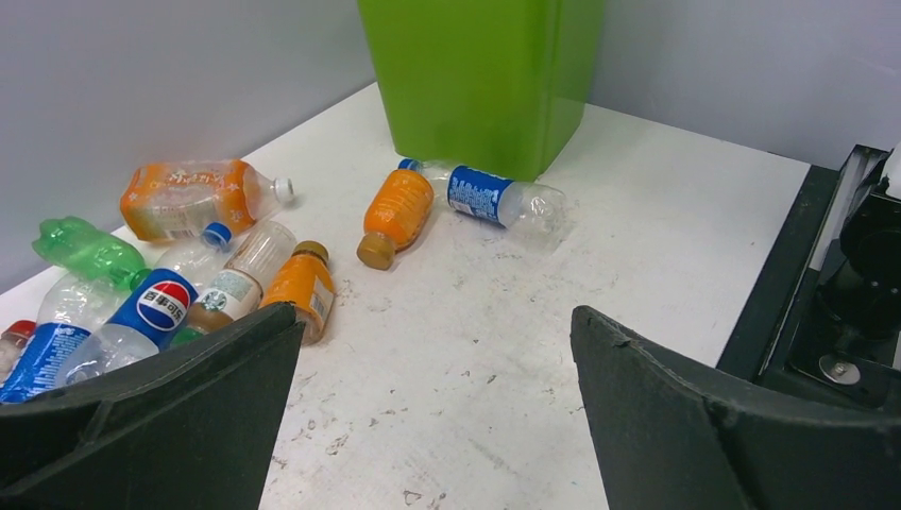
Which way does the Pepsi bottle @ (x=145, y=323) travel if it's shoved outward, away from the photo's middle, left or right?
left
Does a band rising from the image's bottom edge touch the Pepsi bottle @ (x=145, y=323) before it touches the orange bottle @ (x=402, y=202)?
yes
Does nudging the Pepsi bottle @ (x=145, y=323) on its right side, as the camera sees it, move it closer or farther, relative to the orange bottle @ (x=402, y=202)?
farther
Is 'go left' good advice for getting the gripper to the orange bottle @ (x=402, y=202), judging by the camera view?
yes
